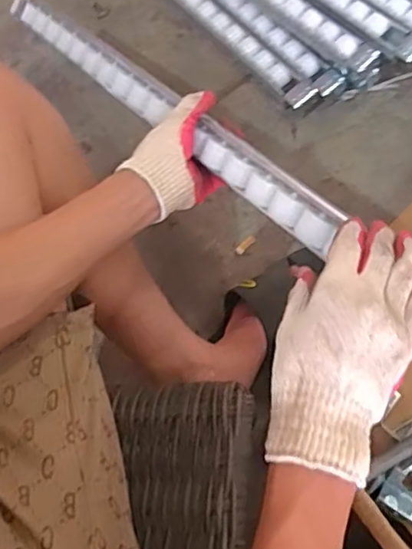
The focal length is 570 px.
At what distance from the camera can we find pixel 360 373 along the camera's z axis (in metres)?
0.369

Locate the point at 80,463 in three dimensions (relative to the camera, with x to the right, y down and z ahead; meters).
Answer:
(-0.090, 0.139, 0.494)

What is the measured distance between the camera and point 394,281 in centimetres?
39.3

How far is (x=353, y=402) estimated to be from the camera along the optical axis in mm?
366

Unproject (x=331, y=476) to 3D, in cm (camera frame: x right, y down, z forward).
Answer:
(7.8, 11.7, 35.2)

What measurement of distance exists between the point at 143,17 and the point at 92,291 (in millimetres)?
584

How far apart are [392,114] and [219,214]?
12.15 inches

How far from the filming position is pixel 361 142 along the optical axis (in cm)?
81.7

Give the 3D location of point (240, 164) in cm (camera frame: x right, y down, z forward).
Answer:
(3.6, -11.1, 55.1)

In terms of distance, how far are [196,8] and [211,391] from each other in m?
0.641

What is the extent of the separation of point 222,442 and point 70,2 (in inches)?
32.65

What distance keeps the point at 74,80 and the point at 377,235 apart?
0.696m

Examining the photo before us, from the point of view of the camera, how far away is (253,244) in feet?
2.654

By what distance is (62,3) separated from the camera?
1014 millimetres

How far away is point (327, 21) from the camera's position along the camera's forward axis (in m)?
0.782

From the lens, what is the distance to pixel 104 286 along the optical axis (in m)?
0.598

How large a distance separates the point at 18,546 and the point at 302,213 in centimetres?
31.5

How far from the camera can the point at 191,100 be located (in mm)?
580
